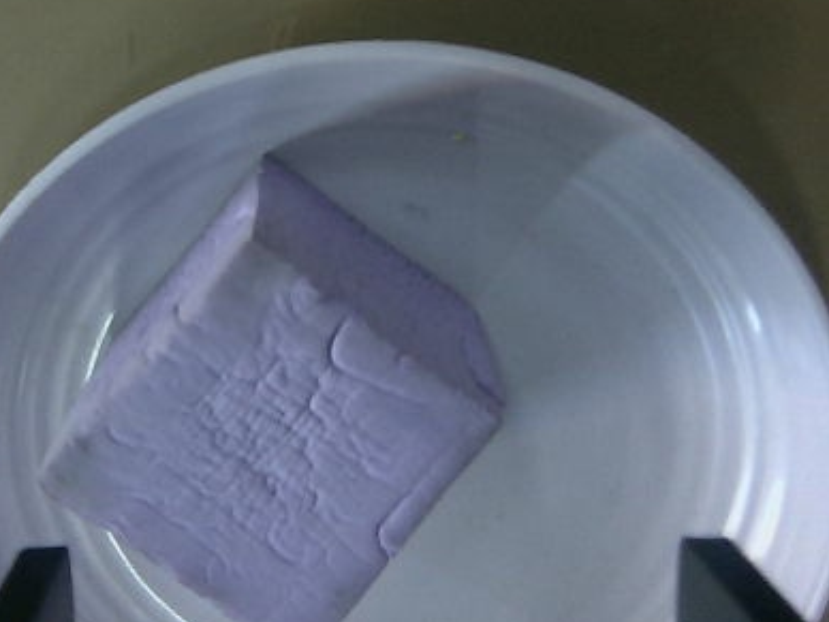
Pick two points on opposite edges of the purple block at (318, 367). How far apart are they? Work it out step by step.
Actual size: about 7.9 cm
Edge pixels: (161, 565), (405, 259)
Size in pixels = sqrt((405 - 161)^2 + (565 - 259)^2) = 391 px
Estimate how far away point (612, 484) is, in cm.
23.7
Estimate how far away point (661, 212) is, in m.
0.207
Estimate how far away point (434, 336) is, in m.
0.191
